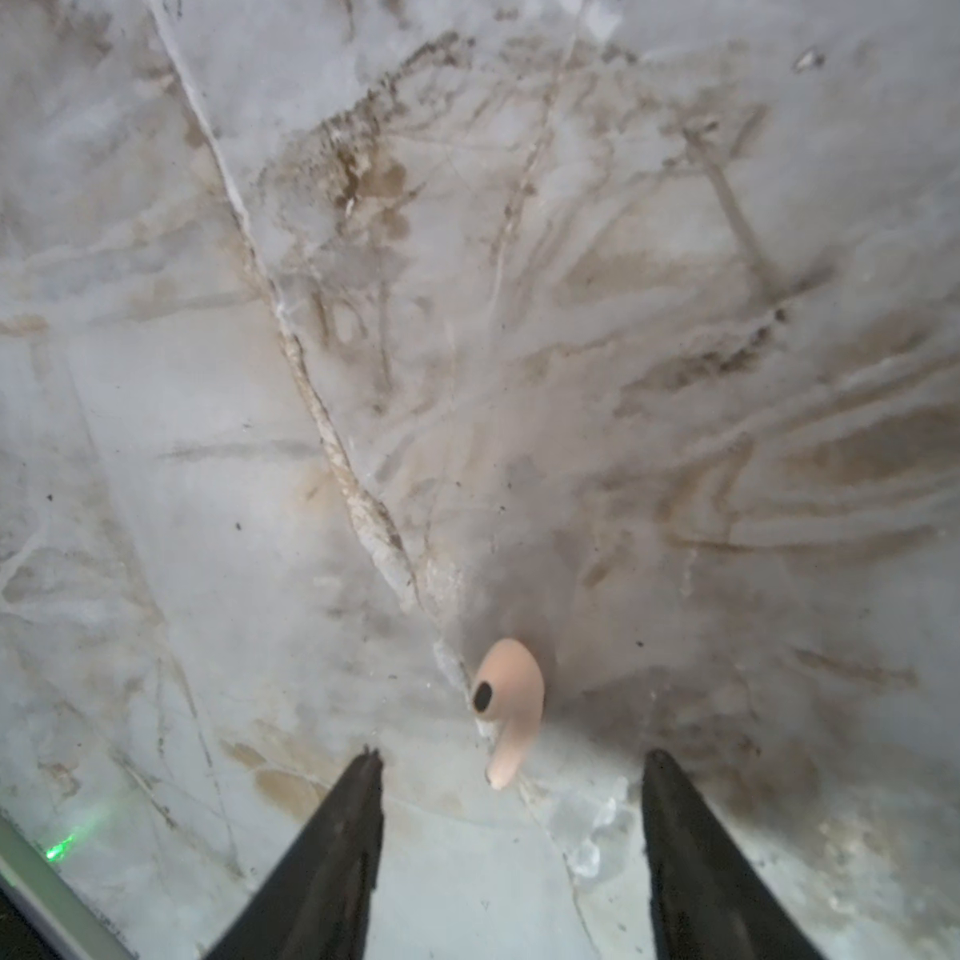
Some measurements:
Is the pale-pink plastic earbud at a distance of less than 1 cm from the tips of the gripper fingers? no
